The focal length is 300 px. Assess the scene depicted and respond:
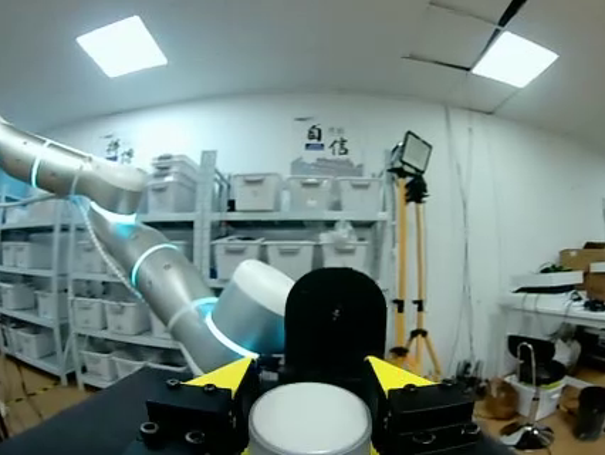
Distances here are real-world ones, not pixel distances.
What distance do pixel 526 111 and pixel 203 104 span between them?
3.103 meters

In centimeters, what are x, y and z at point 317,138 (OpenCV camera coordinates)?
(11.9, -74.3, 242.5)

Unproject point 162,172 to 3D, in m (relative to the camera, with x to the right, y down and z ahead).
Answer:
(-0.917, -0.376, 1.801)

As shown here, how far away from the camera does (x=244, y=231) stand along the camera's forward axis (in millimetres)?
2220

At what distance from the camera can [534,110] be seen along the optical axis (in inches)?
83.95

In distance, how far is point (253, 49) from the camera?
191.8 centimetres

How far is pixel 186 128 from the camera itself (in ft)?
8.095

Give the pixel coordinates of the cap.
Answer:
(307,435)

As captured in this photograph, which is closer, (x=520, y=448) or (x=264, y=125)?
(x=520, y=448)

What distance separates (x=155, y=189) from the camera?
1787 mm

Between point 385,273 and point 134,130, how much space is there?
261.3 centimetres

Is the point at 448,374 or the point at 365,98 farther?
the point at 365,98

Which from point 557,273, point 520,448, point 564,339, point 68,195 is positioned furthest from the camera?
point 564,339

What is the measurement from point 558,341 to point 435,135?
2.135 meters

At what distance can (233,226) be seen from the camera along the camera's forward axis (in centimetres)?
217.2

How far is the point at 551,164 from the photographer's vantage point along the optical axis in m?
2.323

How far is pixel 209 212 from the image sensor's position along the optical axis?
69.46 inches

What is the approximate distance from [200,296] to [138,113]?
289.5 centimetres
